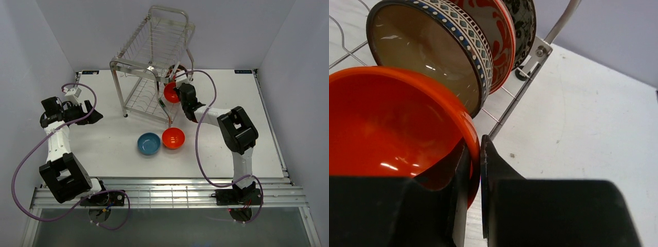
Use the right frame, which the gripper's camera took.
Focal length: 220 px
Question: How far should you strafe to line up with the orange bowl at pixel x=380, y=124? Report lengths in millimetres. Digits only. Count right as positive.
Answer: -75

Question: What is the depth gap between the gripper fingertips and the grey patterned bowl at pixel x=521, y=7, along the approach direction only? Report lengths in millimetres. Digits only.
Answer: 105

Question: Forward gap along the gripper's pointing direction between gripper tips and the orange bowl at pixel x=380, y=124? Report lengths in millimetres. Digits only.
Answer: 19

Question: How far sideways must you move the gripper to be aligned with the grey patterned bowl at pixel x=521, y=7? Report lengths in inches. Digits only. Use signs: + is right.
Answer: 1.4

